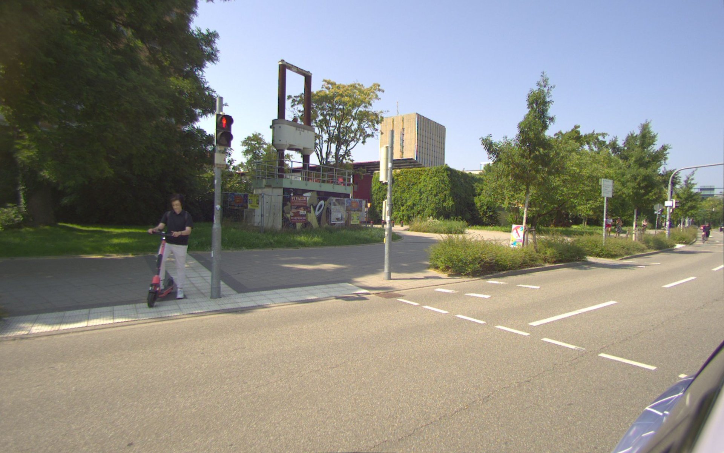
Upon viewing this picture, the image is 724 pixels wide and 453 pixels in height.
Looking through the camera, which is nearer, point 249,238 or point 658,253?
point 249,238

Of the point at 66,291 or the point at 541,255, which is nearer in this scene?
the point at 66,291

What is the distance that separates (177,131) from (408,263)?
38.1 ft

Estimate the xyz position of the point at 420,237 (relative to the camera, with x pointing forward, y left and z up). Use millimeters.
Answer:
(20424, -3455, -818)

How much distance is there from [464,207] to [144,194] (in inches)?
1142

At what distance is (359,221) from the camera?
20.6m

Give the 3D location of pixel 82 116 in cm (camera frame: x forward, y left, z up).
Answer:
(1093, 802, 296)

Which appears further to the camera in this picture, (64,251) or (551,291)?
(64,251)

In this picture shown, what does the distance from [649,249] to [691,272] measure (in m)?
9.35

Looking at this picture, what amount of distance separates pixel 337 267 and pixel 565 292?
5439mm

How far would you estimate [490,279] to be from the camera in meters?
9.56

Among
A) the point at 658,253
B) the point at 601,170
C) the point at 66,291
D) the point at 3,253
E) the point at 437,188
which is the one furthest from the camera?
the point at 437,188

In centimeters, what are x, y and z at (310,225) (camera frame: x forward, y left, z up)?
(1792, 224, -14)

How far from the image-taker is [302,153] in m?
27.0

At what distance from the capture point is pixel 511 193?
30.1 m

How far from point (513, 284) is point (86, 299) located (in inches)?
340

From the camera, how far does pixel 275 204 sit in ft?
59.4

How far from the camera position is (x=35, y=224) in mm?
14219

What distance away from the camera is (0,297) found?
6.19 metres

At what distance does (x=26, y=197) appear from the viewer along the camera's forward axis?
46.4 ft

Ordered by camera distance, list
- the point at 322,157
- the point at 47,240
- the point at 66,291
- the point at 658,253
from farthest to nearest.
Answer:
the point at 322,157 > the point at 658,253 > the point at 47,240 > the point at 66,291

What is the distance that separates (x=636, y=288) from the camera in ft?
27.6

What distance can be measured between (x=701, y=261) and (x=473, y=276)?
11.9m
